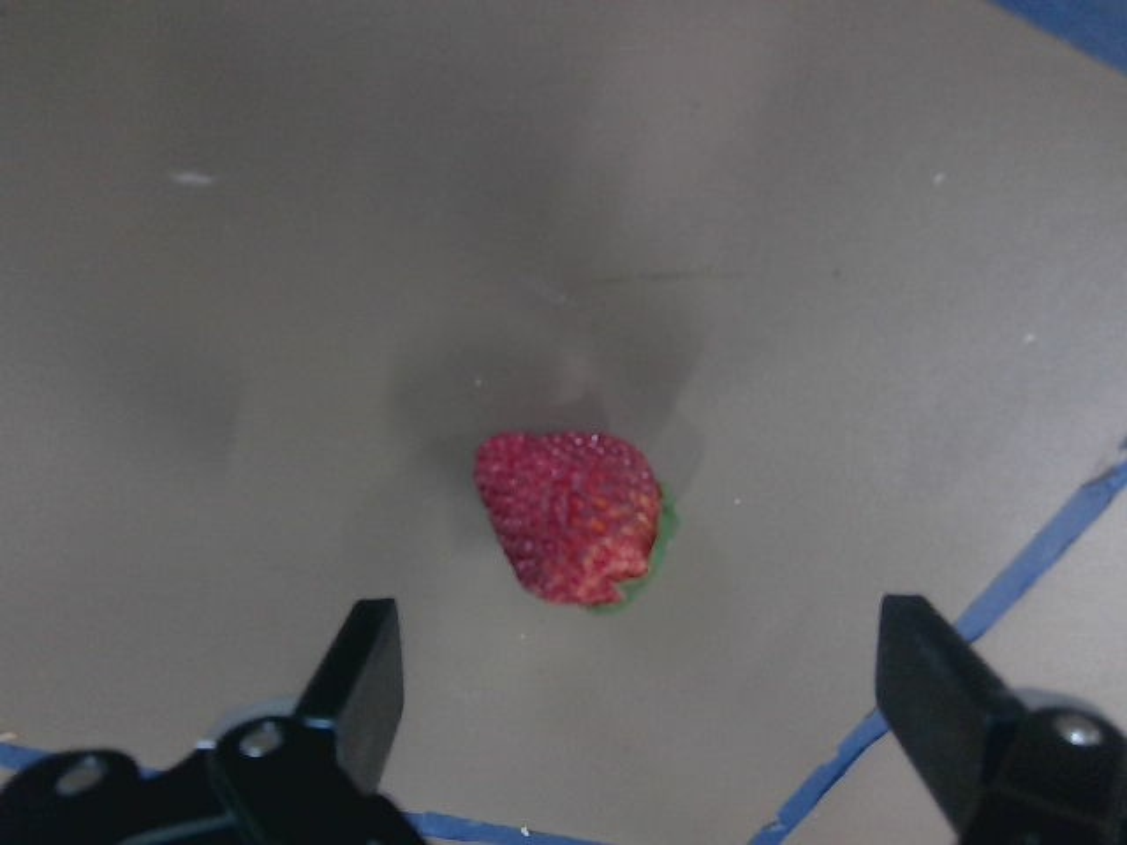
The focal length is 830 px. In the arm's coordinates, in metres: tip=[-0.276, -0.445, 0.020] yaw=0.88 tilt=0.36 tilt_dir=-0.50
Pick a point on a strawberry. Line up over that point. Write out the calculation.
Strawberry: at (573, 500)
Spot straight below the gripper: (635, 612)
Gap right in the picture ≈ -0.011 m
Gap up in the picture ≈ 0.024 m
Picture right, in the arm's axes = (cos(yaw), sin(yaw)) = (cos(0.88), sin(0.88)) = (0.637, 0.771)
Picture up, in the arm's axes = (-sin(yaw), cos(yaw)) = (-0.771, 0.637)
Move = gap right · picture right + gap up · picture up = -0.011 · (0.637, 0.771) + 0.024 · (-0.771, 0.637) = (-0.026, 0.007) m
New position = tip + move = (-0.276, -0.445) + (-0.026, 0.007) = (-0.302, -0.438) m
Length of the move = √((-0.026)² + 0.007²) = 0.027 m
Lined up to begin with (within 0.02 m)? 0.027 ≥ 0.02, so no
